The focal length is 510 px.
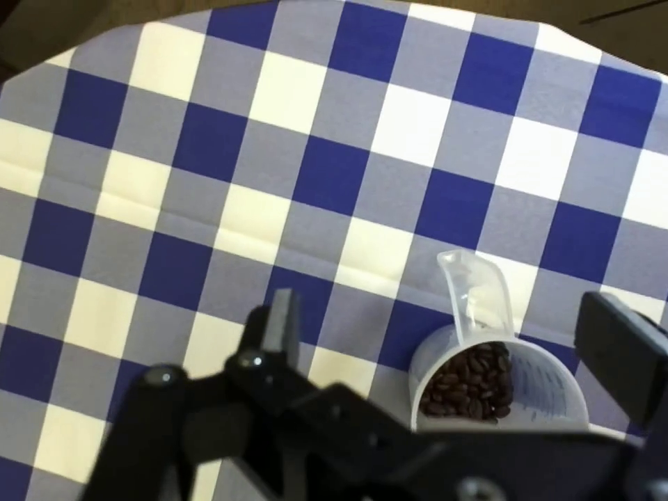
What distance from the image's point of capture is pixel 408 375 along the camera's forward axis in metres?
0.333

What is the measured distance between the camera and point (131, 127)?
341 mm

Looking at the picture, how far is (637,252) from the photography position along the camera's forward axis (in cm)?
32.2

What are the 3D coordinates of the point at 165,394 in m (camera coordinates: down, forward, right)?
(0.028, 0.101, -0.033)

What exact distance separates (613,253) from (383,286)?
147mm

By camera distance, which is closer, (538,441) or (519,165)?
(538,441)

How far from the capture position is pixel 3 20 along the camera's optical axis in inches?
26.98

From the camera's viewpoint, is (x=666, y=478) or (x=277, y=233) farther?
(x=277, y=233)

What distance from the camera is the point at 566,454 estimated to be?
0.296ft

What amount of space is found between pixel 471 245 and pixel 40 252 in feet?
0.944

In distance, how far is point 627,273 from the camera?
0.323 meters

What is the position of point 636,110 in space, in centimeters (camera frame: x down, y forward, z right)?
(-8.8, 32.0, 19.0)

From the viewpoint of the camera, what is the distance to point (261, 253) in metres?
0.338

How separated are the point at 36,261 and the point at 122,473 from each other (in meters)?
0.315

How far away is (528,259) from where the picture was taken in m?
0.327

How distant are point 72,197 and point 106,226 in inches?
1.21

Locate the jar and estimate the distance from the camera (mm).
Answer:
(545, 382), 280 mm
